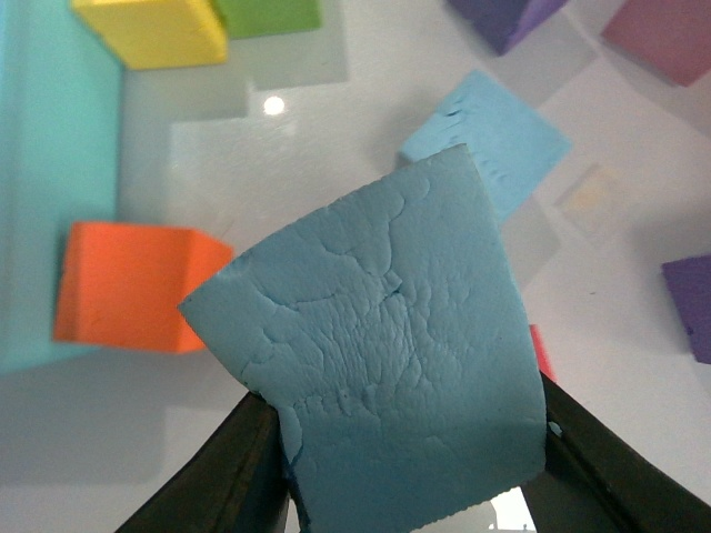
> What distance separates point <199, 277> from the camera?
0.218 m
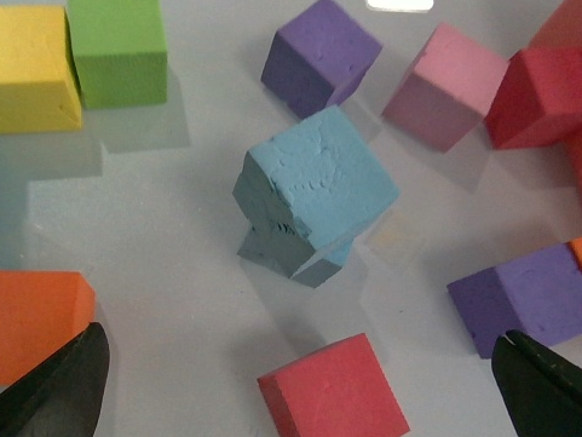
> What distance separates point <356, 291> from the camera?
0.355 m
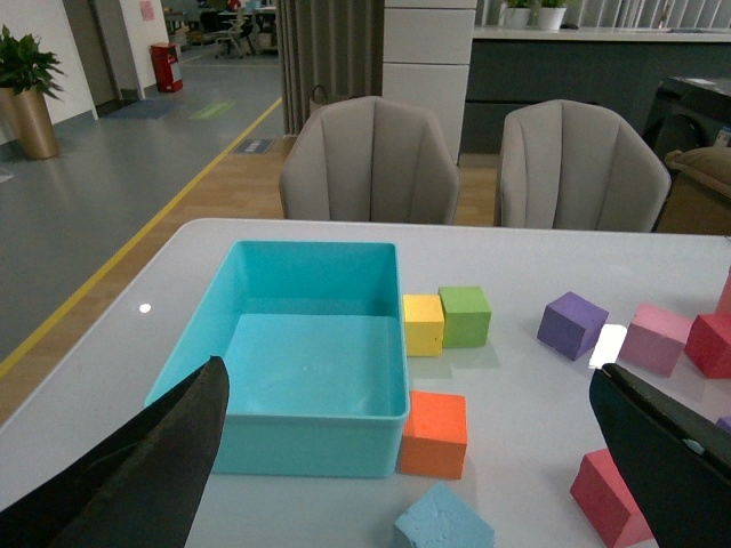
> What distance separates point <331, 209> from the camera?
1.086 m
